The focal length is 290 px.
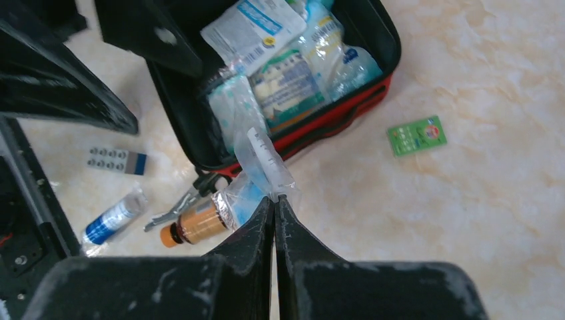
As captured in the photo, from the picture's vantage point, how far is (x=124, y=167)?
1.270 ft

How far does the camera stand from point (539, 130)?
318 mm

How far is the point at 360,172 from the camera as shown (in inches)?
14.01

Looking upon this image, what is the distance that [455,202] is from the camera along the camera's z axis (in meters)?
0.329

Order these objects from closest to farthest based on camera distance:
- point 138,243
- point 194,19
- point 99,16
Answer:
point 99,16 → point 194,19 → point 138,243

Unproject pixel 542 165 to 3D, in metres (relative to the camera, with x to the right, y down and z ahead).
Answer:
(0.286, 0.004, 0.314)

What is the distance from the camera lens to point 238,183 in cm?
16.0

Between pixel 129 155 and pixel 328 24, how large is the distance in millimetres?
312

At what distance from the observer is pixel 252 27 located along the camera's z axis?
0.382 metres

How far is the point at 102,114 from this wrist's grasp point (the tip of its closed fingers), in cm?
10.4

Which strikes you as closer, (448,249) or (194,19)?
(448,249)

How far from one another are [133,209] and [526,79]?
513 millimetres

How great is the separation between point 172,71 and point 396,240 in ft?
1.157

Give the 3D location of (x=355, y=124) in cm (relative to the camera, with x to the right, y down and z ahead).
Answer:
(9.2, -4.8, 36.4)

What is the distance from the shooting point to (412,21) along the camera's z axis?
0.364 metres

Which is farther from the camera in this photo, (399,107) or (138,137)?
(138,137)

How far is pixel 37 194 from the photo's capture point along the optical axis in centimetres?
46.5

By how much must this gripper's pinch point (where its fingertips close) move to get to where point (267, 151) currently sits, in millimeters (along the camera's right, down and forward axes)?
(-4, -26, 11)

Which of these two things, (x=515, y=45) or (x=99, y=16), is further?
(x=515, y=45)

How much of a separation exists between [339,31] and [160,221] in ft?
1.135

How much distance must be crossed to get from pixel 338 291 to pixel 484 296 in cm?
37.6

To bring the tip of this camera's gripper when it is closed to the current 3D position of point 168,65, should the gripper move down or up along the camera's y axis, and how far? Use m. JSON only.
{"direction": "up", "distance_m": 0.091}

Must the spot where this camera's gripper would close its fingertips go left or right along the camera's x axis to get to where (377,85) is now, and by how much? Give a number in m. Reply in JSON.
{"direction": "right", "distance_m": 0.099}

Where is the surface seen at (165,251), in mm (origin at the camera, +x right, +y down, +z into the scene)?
(-164, 124, 401)

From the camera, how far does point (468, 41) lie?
346mm

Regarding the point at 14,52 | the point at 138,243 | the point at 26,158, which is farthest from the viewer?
the point at 26,158

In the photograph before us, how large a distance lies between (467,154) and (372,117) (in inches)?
4.59
